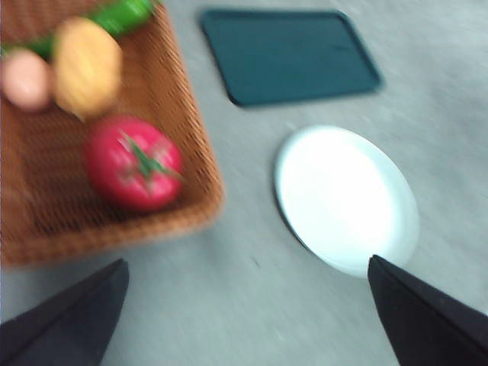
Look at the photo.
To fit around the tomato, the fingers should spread 3.1 in.
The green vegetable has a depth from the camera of 14.6 in.
